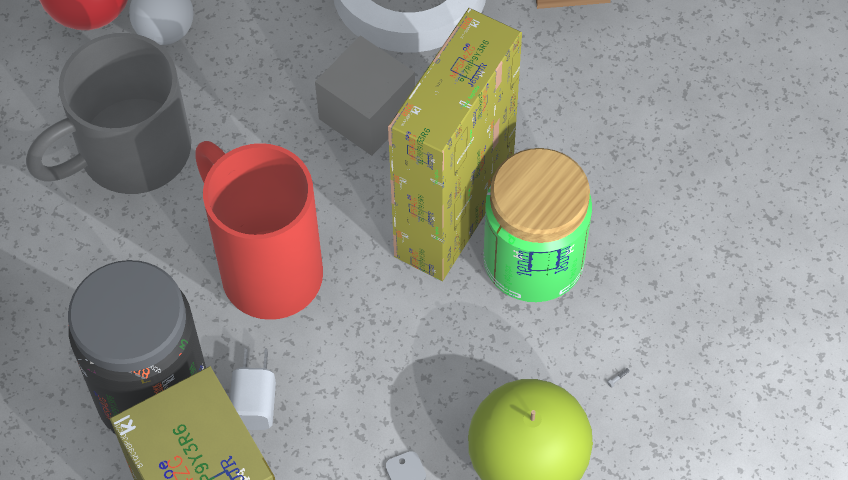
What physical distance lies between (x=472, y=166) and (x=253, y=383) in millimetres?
190

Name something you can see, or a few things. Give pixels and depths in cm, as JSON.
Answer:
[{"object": "jar", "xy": [131, 335], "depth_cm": 108.1}, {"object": "cube", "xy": [363, 94], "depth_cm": 124.5}]

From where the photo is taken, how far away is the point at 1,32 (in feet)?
4.353

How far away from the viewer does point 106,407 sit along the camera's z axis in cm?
113.7

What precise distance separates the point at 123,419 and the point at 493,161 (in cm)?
29.2

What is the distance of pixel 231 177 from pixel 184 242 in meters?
0.094

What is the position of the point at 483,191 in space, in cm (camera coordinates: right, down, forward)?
(3.8, -3.1, 122.0)

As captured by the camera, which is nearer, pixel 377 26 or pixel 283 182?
pixel 283 182

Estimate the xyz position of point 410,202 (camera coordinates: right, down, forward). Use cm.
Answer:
(-0.8, -2.3, 116.1)

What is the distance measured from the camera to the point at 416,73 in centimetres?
130.8

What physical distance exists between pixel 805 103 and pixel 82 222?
494 mm

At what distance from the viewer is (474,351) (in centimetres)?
120.8

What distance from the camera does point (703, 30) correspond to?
132.3 cm

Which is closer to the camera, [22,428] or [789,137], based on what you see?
[22,428]

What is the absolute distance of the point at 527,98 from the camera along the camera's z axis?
129.7 centimetres

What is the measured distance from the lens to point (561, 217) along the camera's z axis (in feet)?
3.757

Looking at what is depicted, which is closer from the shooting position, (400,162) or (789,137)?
(400,162)

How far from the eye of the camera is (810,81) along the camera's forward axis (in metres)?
1.302
